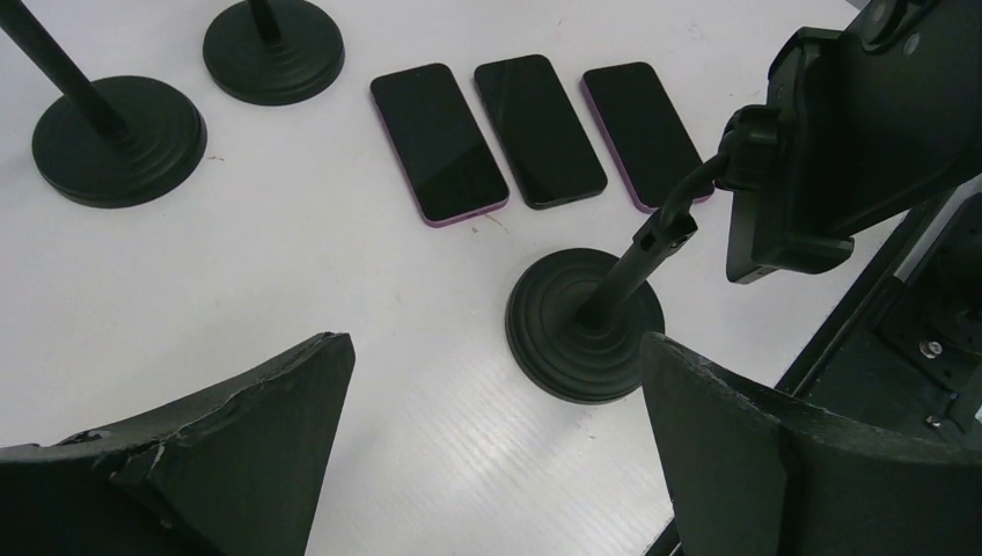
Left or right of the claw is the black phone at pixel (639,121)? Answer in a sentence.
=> With respect to the fingers, the black phone at pixel (639,121) is located on the right.
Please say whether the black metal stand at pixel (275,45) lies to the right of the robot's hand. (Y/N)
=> N
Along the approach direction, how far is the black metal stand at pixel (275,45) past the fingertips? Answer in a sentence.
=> To be level with the black metal stand at pixel (275,45), the gripper must still advance 0.333 m.
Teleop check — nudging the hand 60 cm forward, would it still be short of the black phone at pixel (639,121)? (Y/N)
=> N
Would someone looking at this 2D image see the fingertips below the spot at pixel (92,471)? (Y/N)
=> N.
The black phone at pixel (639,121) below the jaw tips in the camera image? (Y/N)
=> N.
